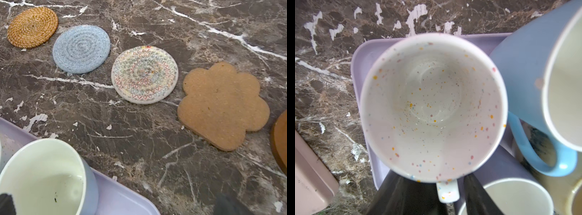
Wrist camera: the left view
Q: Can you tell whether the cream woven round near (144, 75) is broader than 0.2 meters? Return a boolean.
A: false
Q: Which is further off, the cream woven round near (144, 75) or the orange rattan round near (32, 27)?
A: orange rattan round
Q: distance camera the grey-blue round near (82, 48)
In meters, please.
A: 0.394
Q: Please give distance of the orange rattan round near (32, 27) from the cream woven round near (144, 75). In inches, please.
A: 10.0
